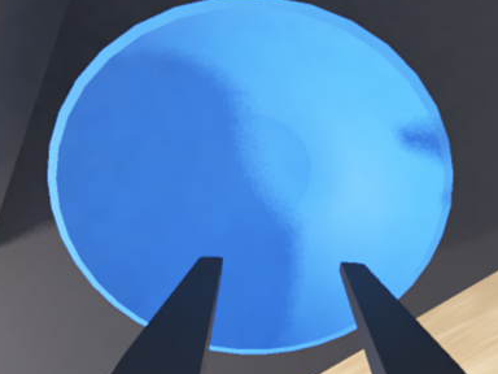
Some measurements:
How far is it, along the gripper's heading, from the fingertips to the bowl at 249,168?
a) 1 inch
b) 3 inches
b)
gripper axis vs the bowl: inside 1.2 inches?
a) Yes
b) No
a)
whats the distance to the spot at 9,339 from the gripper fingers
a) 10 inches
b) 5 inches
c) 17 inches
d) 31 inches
a)
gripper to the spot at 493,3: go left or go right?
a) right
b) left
a)
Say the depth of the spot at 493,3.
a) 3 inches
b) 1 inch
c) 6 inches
c)
